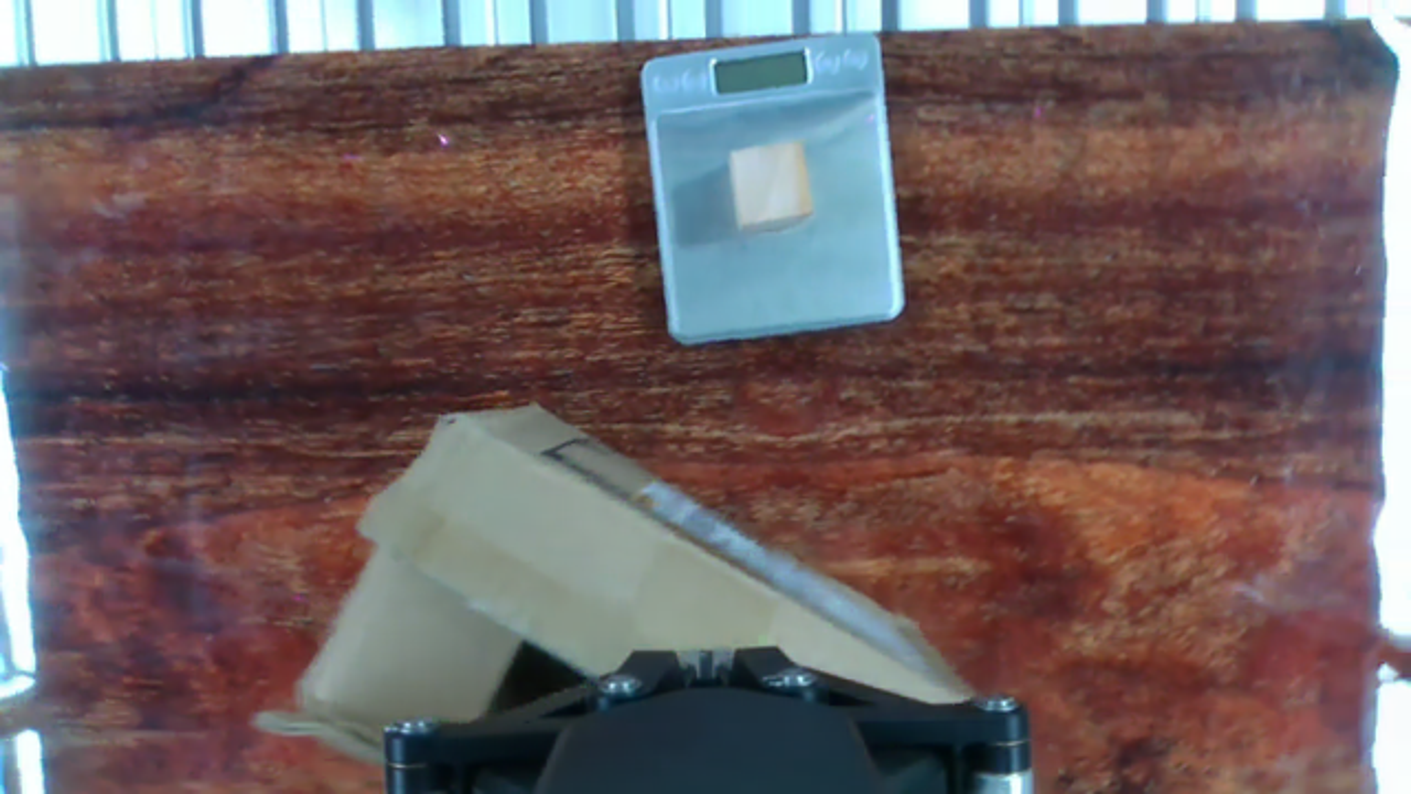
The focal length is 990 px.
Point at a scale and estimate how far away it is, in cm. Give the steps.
Pixel: (766, 111)
Edge pixels: (758, 46), (789, 331)
Span in pixels = √((789 - 758)² + (331 - 46)²) = 287 px
Real span ≈ 12.7 cm
Depth = focal length · real span / span in pixels = 990 · 12.7 / 287 = 43.8 cm
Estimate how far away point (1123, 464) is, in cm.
46.0
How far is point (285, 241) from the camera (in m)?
0.47
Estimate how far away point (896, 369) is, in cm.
46.0
